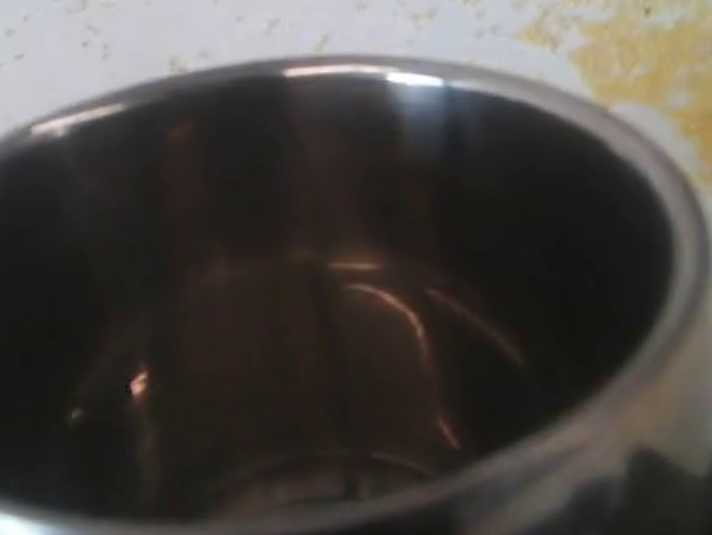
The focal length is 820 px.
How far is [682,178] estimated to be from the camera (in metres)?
0.15

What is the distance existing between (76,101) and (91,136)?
10.7 centimetres

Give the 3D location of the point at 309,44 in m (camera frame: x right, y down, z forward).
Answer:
(-0.012, -0.055, 0.201)

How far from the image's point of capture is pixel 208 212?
0.12 metres

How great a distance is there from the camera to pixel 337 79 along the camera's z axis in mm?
114

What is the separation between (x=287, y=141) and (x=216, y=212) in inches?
0.60

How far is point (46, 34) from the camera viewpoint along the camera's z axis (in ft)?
0.76

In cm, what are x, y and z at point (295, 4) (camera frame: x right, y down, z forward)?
(-1.6, -6.9, 21.2)

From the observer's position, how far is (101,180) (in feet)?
0.37

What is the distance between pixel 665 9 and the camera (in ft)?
0.60

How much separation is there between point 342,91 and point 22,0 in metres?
0.17

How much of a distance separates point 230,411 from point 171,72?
10.7 cm

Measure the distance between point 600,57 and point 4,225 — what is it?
0.423ft

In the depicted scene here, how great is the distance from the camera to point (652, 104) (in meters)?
0.17

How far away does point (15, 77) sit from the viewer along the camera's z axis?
22.3 centimetres

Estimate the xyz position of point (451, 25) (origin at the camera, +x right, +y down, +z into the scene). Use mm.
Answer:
(23, -57, 195)

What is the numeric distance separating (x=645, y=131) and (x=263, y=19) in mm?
100

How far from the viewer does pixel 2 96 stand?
22.1cm
